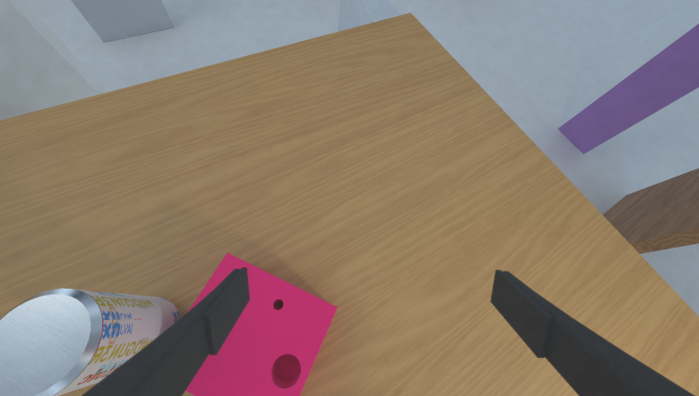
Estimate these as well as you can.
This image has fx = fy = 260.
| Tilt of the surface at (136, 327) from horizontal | 90° |
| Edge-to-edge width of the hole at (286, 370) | 1.0 inches |
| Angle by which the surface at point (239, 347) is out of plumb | 90° |
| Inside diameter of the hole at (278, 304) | 0.4 inches |
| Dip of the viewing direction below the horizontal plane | 65° |
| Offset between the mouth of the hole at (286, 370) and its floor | 0.9 inches |
